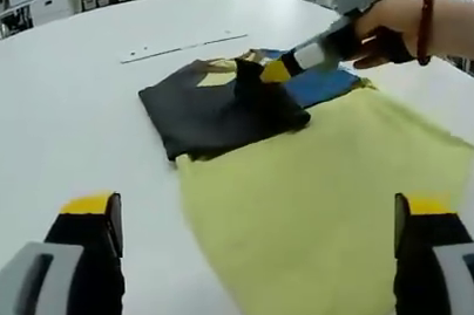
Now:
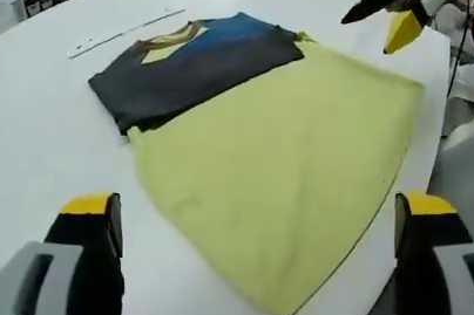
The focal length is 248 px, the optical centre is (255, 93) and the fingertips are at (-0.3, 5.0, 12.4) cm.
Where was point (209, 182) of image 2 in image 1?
[257, 229]
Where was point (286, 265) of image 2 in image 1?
out of view
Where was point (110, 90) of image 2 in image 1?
[162, 108]
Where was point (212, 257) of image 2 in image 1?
[248, 311]
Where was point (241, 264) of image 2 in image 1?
out of view
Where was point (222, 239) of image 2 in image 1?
[259, 291]
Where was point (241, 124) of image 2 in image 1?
[296, 171]
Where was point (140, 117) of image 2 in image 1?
[191, 145]
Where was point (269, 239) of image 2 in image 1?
[307, 297]
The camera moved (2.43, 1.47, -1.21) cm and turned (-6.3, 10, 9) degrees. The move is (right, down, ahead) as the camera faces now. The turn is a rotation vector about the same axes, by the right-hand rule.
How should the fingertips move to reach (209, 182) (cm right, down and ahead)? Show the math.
Match in image 1: (257, 229)
Lens distortion: too large to triangulate
Depth by eye ≈ 20.7 cm
Right of the camera ≈ -4.1 cm
Down from the camera ≈ 7.9 cm
Offset = (right, down, depth) - fingertips = (-4.1, 7.9, 20.7) - (-0.3, 5.0, 12.4) = (-3.8, 2.9, 8.3) cm
If I closed now, would that point be between the fingertips? no
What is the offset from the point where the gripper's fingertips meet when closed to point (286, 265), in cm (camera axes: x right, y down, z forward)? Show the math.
Match in image 1: out of view, so can't triangulate
Depth by eye ≈ 15.1 cm
Right of the camera ≈ 2.3 cm
Down from the camera ≈ 12.8 cm
Offset = (right, down, depth) - fingertips = (2.3, 12.8, 15.1) - (-0.3, 5.0, 12.4) = (2.6, 7.8, 2.7) cm
If I closed now, would that point be between the fingertips? no
